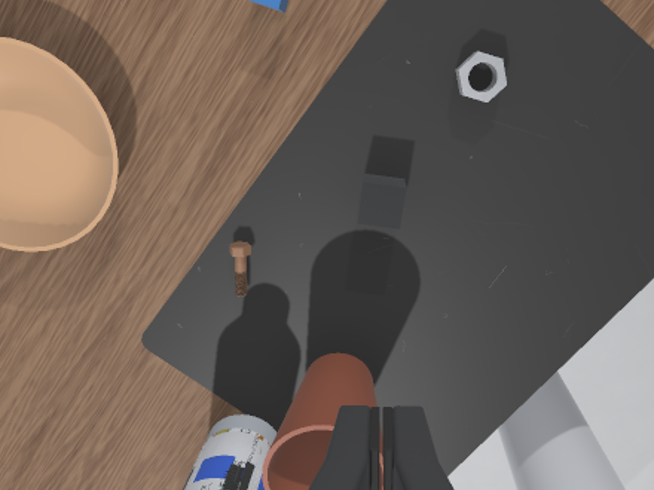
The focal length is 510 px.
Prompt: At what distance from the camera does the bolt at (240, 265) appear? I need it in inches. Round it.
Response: Around 14 inches

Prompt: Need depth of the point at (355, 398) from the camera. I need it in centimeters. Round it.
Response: Around 32 centimeters

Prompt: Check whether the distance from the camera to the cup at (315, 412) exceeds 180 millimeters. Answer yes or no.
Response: Yes

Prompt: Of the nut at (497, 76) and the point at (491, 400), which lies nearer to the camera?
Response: The nut at (497, 76)

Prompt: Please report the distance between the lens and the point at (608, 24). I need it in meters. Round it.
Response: Around 0.28 meters

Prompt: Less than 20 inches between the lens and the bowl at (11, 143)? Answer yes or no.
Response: Yes

